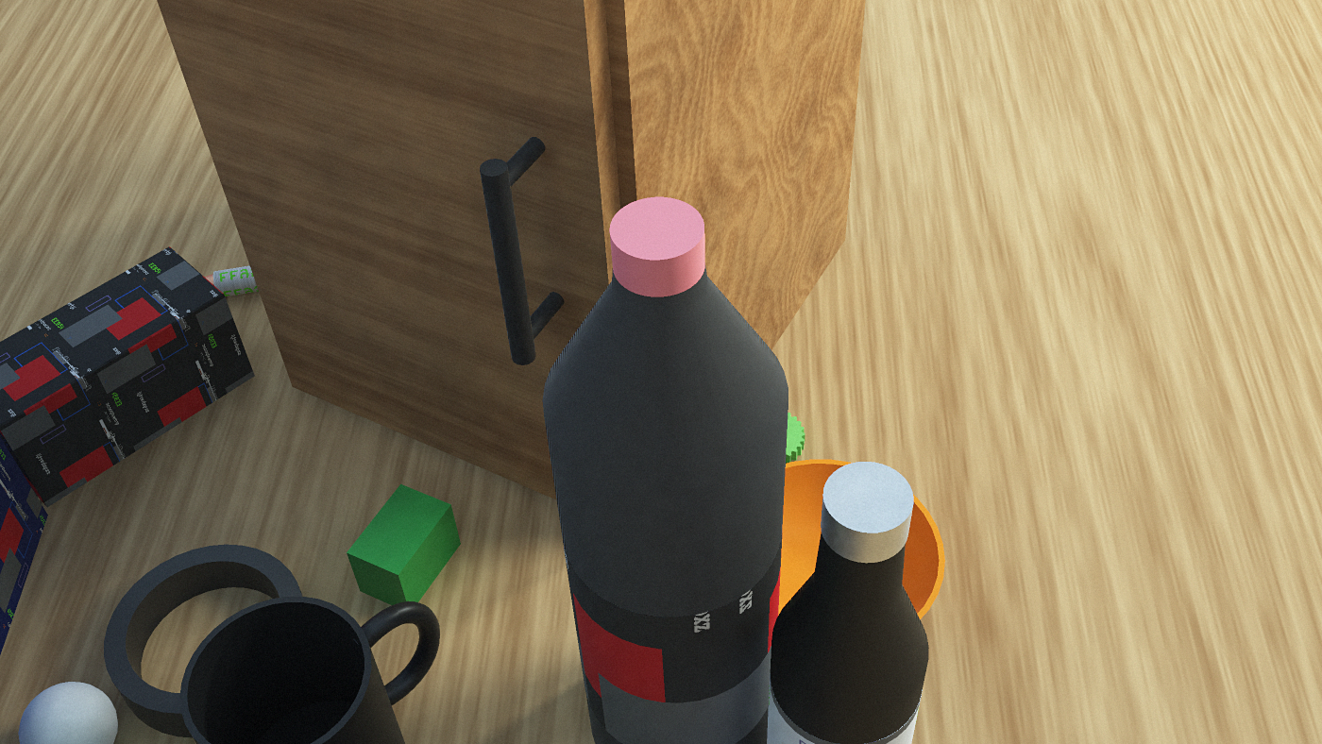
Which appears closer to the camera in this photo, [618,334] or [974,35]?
[618,334]

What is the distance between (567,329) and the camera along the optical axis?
2.079 feet

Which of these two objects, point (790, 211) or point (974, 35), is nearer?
point (790, 211)

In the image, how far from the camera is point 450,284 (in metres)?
0.66

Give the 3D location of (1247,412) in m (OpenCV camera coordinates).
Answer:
(0.333, 0.023, 0.774)

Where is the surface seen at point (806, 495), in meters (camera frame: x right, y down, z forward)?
(0.078, 0.065, 0.724)

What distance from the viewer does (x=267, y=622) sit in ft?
2.00

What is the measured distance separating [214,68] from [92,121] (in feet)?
1.41

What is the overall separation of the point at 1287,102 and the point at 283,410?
0.72 m

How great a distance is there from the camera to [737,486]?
18.42 inches

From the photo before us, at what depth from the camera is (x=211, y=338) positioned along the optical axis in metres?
0.78

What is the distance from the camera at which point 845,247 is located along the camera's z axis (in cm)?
88.0

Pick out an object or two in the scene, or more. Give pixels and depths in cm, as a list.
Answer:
- block (404,547): 68.9 cm
- mug (301,675): 64.5 cm

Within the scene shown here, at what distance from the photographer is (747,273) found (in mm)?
732

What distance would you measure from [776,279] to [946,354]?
11.6cm

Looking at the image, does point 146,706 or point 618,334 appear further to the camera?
point 146,706

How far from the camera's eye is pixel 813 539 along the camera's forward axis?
72.0 cm

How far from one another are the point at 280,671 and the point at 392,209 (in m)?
0.22
